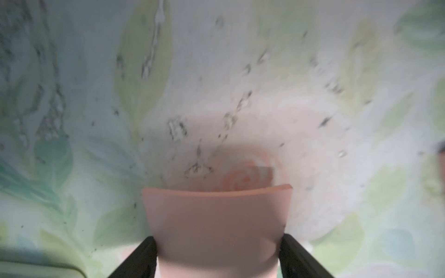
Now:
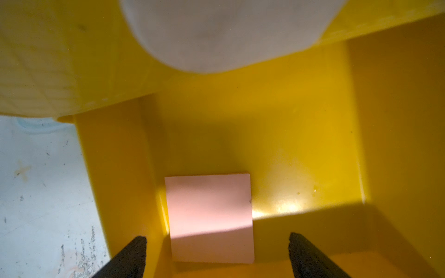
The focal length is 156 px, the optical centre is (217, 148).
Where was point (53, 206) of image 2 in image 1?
out of view
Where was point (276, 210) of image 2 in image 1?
out of view
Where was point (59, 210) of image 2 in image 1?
out of view
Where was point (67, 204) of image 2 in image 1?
out of view
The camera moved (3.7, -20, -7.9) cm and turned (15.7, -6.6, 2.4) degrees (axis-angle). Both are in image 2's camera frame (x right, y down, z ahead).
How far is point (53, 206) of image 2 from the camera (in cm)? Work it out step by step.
Match in image 1: out of view, so can't triangulate
Depth by eye: about 16.9 cm
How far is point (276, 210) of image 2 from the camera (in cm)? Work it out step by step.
Match in image 1: out of view, so can't triangulate
Depth by eye: about 13.6 cm
